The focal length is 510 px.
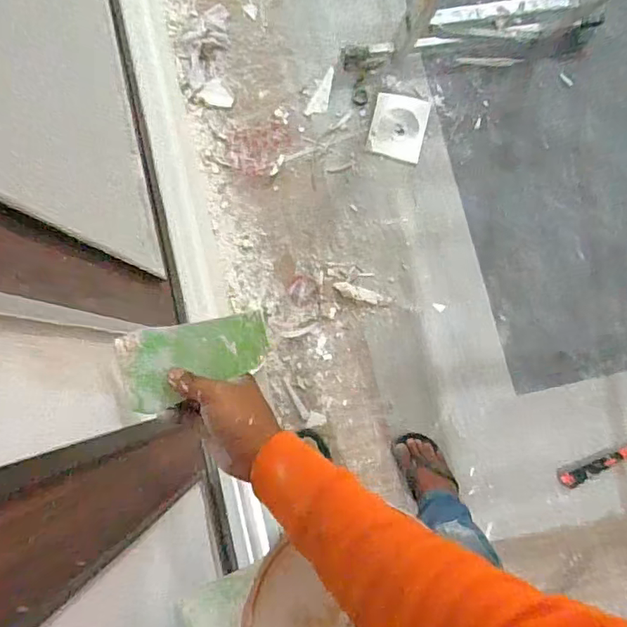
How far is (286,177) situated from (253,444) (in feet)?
3.18

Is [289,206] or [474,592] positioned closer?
[474,592]

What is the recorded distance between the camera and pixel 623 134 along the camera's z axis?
50.00 inches

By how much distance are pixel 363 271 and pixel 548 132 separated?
586 millimetres

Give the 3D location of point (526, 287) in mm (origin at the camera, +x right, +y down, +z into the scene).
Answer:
(526, -63, 1264)

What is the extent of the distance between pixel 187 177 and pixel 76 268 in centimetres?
63.3

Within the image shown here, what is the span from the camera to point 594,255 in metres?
1.26

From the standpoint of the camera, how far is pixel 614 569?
3.685ft

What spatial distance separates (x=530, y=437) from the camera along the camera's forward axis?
121.0 cm

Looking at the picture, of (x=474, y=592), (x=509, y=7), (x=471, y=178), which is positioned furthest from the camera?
(x=471, y=178)

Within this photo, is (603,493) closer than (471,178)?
Yes

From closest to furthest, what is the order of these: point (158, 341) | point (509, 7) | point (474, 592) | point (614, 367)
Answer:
point (474, 592), point (158, 341), point (509, 7), point (614, 367)

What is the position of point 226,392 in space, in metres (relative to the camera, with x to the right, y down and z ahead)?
(-0.073, 0.066, 0.430)

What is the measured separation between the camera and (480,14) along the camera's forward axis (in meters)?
1.05

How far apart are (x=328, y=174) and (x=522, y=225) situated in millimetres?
500

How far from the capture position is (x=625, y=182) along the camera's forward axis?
127.3cm

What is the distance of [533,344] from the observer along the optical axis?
124.4cm

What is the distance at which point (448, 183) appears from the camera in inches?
50.05

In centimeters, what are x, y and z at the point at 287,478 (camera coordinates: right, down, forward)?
(-2.1, 12.9, 40.1)

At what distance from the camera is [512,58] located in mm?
1274

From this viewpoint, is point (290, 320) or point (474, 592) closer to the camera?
point (474, 592)

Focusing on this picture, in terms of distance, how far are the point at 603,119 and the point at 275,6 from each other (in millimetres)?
875

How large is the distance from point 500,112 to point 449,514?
97.5 centimetres
